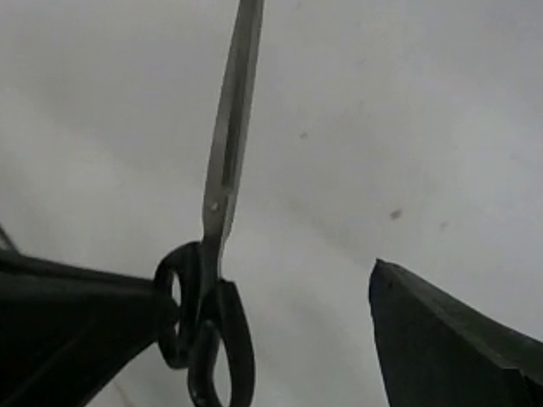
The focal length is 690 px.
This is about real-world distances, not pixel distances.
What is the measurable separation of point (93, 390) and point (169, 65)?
255 millimetres

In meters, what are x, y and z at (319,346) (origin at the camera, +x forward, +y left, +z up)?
(0.351, -0.023, -0.072)

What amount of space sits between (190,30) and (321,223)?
165mm

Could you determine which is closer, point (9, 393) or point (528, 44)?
point (9, 393)

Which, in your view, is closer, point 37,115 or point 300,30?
point 300,30

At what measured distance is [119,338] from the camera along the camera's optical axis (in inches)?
9.90

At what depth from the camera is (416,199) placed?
0.32m

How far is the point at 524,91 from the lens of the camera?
0.951 ft

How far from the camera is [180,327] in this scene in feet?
0.80

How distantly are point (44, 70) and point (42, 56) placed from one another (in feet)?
0.04

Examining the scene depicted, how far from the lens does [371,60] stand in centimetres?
34.2

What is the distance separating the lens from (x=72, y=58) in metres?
0.53

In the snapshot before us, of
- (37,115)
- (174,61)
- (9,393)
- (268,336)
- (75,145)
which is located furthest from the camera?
(37,115)

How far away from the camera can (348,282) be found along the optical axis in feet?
1.12

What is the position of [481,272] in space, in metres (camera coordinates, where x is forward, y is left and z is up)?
(0.298, -0.087, -0.029)

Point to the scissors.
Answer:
(230, 145)

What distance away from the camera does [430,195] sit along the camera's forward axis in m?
0.32

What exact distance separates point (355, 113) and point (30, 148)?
33.1 cm
